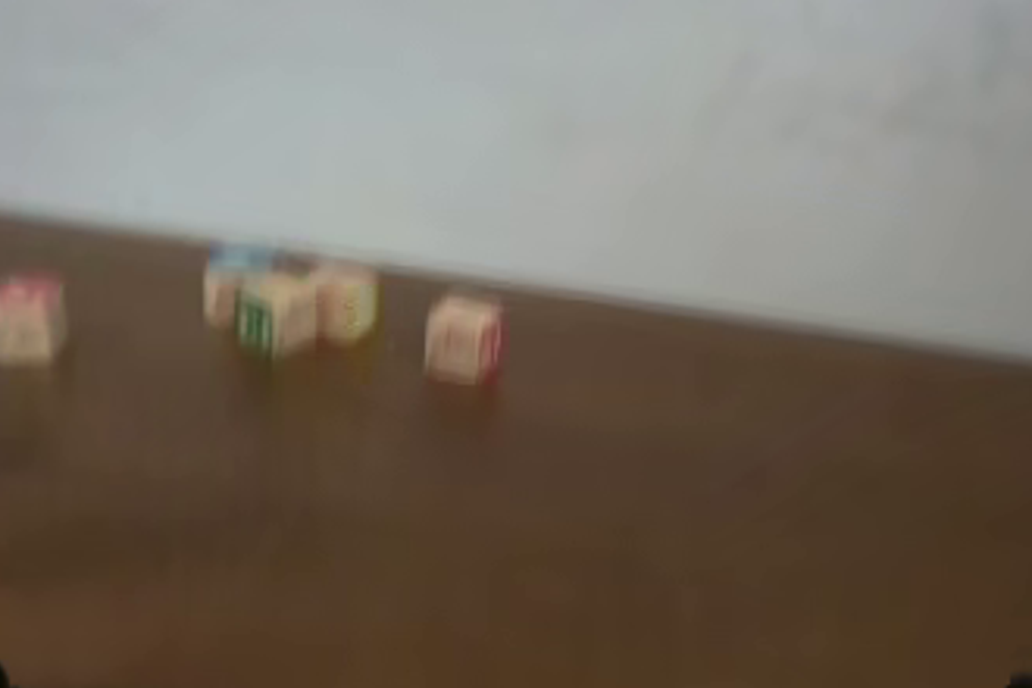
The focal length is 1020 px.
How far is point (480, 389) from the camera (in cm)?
52.5
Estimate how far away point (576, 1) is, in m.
0.57
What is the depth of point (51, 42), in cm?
63.7
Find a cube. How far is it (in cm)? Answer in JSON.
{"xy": [464, 320], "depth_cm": 52.6}
